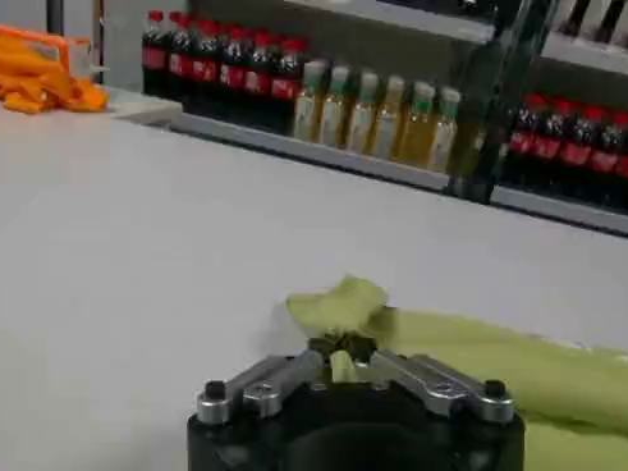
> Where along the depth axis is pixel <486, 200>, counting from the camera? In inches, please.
40.2 inches
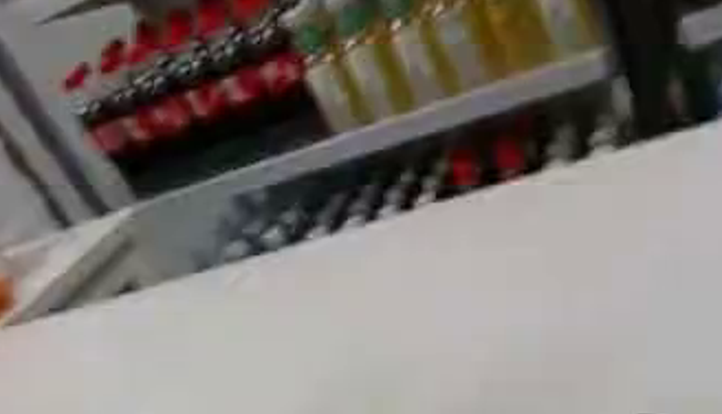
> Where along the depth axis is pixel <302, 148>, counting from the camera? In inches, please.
46.7 inches
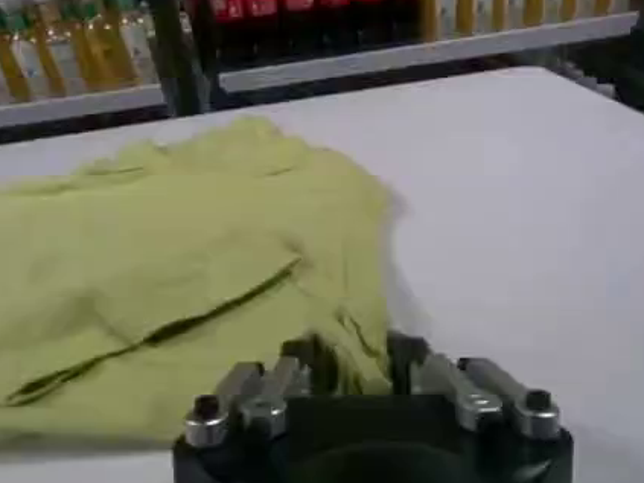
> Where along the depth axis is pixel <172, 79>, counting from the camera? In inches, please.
37.9 inches
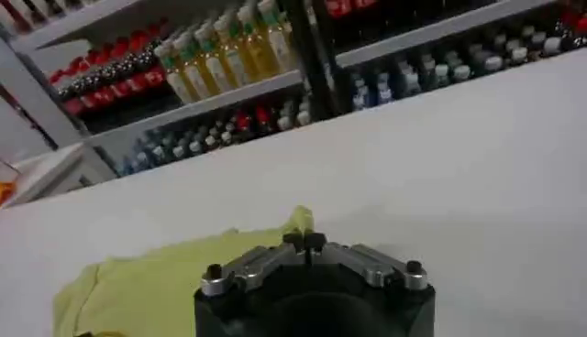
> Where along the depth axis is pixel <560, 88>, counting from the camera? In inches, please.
12.8 inches
